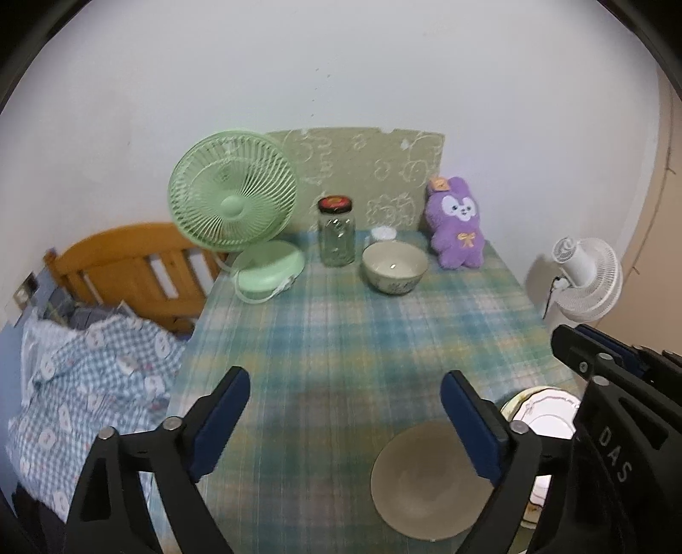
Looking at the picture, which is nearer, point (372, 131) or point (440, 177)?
point (372, 131)

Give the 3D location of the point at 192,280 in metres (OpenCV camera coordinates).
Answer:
(-0.469, -0.052, 0.711)

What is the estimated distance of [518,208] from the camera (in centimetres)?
61.9

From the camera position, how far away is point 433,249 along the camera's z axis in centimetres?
62.4

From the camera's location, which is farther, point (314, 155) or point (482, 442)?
point (314, 155)

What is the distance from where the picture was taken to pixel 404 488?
0.210 metres

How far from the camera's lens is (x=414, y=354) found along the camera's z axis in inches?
15.94

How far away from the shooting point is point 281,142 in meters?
0.503

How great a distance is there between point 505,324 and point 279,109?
2.123 ft

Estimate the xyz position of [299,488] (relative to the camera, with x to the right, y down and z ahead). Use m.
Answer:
(-0.055, 0.235, 0.257)

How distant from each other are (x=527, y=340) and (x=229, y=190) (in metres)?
0.575

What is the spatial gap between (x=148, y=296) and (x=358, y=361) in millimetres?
805

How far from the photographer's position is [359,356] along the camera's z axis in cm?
40.5

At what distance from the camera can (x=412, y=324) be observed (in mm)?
451

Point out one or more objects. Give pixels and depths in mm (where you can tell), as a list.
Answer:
- red lid (335, 204): 496 mm
- purple plush rabbit (456, 230): 532 mm
- green desk fan (239, 209): 357 mm
- smaller patterned bowl (394, 267): 519 mm
- small white lid (382, 233): 543 mm
- large grey-beige bowl (431, 477)

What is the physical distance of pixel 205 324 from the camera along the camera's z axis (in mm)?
455

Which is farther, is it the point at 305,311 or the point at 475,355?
the point at 305,311

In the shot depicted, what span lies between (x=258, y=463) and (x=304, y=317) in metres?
0.265
